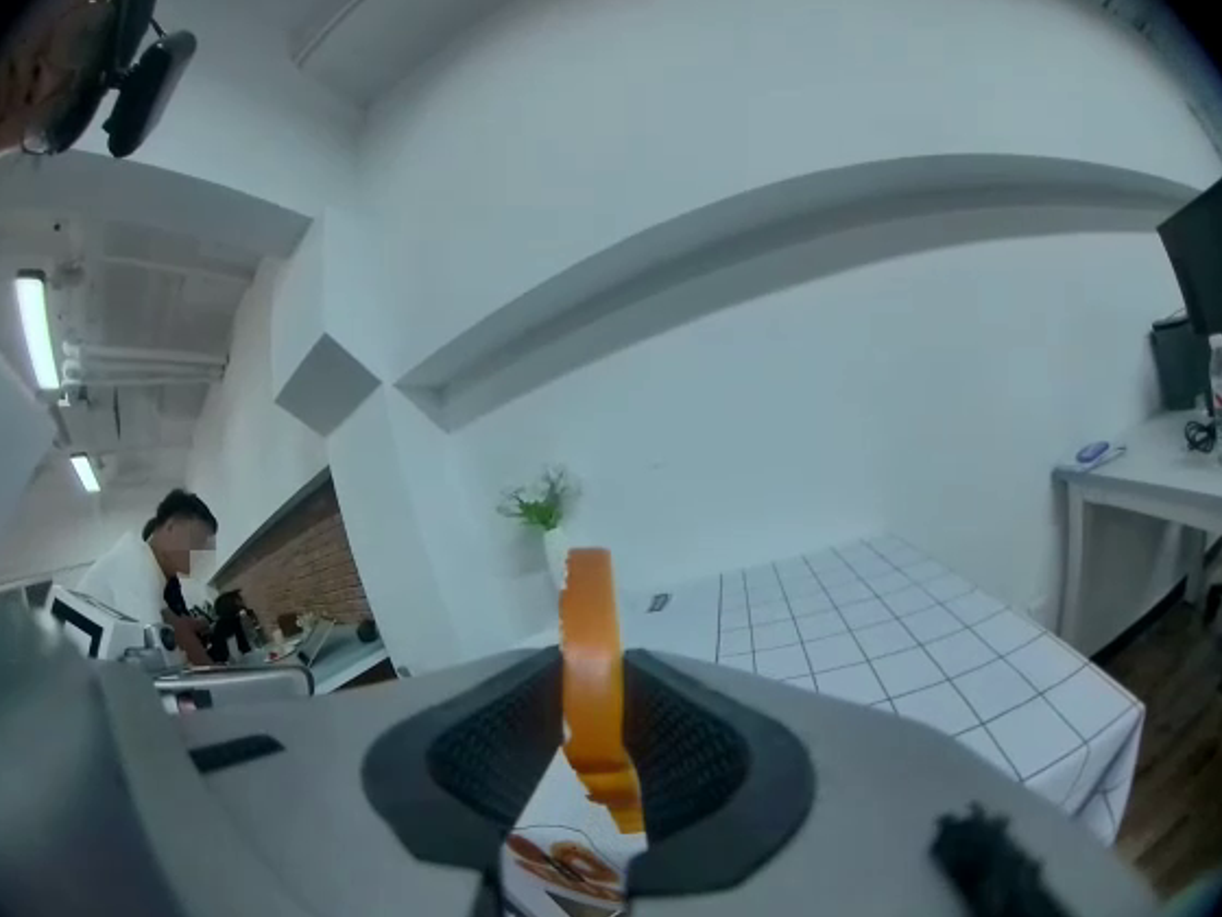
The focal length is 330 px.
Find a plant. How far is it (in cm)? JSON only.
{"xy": [542, 505], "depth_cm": 75.8}
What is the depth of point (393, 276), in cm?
81.5
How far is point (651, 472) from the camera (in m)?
0.763
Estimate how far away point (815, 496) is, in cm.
63.6
